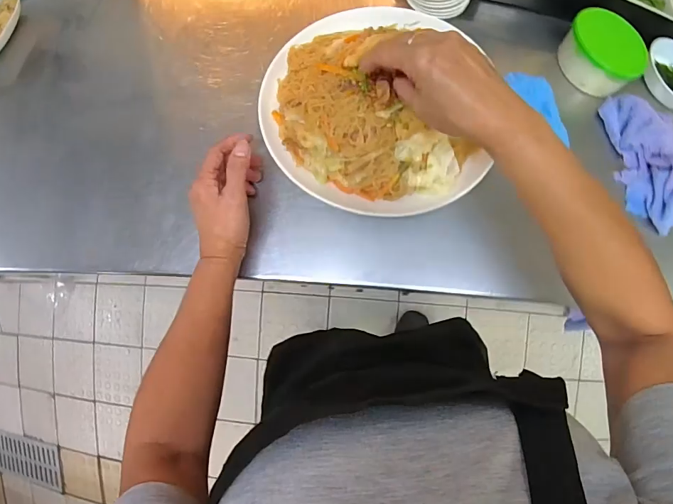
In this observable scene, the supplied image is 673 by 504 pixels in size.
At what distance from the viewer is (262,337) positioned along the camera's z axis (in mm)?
1296

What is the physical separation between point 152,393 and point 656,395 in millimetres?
381

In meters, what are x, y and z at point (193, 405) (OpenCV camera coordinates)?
(-0.123, 0.125, 0.338)

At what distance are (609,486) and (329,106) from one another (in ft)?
1.262

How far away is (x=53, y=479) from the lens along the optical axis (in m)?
1.279

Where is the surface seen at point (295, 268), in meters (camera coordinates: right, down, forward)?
(-0.043, 0.017, 0.465)

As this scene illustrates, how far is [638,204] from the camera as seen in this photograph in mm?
437

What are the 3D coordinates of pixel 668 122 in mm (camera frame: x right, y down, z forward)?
(432, -201, 443)

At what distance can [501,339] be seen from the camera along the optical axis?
4.024 ft

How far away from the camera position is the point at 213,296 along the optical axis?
385 mm

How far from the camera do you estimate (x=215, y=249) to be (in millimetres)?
407

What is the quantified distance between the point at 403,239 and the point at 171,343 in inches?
10.48

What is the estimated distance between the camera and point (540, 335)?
1.216 m

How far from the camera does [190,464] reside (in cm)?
30.8

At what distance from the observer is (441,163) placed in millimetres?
419

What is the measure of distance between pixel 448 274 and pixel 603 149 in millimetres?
260
